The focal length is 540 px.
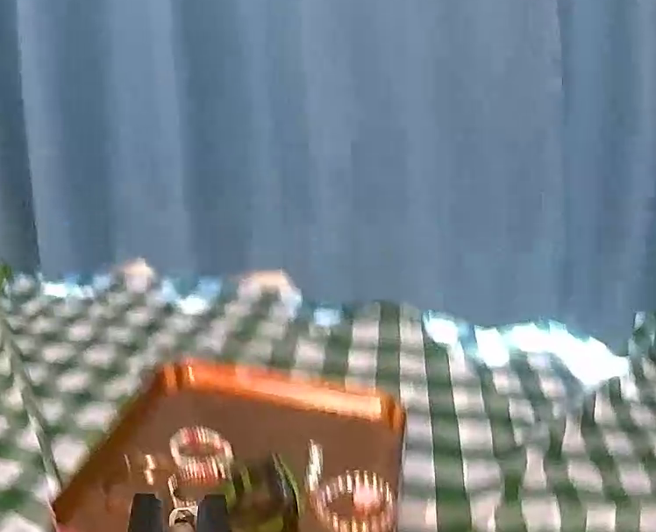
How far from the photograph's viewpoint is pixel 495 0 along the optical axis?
0.526m

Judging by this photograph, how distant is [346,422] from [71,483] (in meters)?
0.250

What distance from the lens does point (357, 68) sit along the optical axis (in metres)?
0.586

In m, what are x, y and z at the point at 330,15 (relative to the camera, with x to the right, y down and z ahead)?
(0.019, -0.285, 0.569)

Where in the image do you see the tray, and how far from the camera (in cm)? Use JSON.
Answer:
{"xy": [359, 401], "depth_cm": 50.2}

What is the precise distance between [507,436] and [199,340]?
355 millimetres

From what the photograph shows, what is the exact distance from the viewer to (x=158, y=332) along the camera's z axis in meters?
0.619

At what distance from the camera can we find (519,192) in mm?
589

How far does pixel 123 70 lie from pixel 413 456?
23.50 inches

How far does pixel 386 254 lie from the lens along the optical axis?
0.652 metres

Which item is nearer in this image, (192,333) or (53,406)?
(53,406)

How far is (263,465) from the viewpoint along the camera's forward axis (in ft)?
1.205

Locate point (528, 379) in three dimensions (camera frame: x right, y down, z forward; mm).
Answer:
(235, 117, 582)

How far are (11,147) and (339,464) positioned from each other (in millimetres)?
639

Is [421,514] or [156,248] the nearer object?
[421,514]

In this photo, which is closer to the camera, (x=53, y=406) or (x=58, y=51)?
(x=53, y=406)

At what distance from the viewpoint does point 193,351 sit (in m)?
0.576

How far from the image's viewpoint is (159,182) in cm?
70.1
